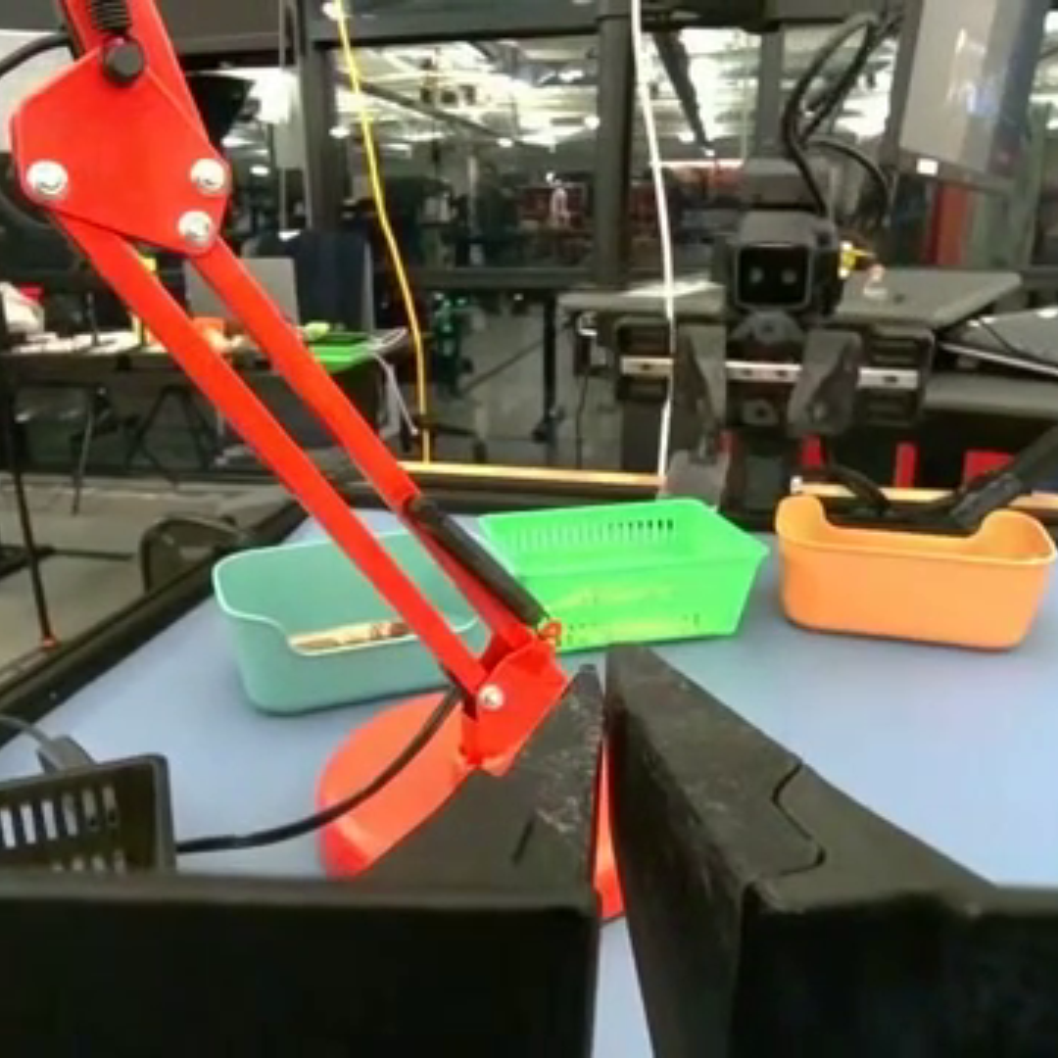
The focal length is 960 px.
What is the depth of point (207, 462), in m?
3.497
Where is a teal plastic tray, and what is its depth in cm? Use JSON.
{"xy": [292, 589], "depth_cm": 55.6}
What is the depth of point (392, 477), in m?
0.307
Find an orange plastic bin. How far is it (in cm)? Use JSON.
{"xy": [906, 586], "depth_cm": 54.2}
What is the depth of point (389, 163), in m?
3.219
